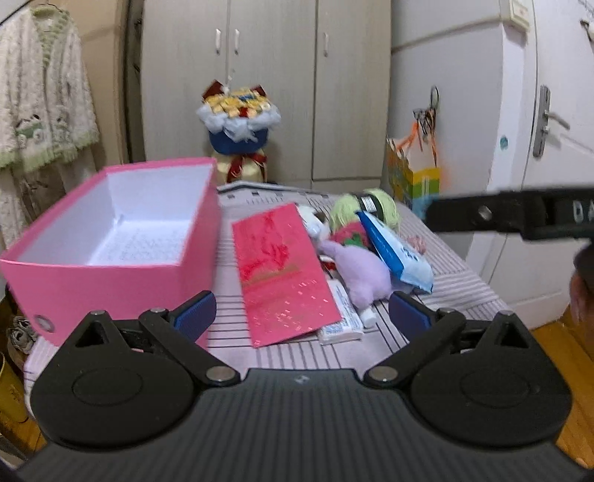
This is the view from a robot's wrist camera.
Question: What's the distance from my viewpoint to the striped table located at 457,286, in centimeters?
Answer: 33.5

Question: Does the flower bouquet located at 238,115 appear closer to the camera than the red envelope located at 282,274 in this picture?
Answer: nope

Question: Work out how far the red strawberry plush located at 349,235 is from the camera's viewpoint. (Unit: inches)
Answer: 13.9

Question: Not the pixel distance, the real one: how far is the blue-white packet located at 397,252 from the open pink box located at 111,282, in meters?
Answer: 0.285

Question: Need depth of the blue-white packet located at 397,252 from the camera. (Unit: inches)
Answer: 12.0

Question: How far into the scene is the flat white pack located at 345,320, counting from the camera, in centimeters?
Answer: 25.2

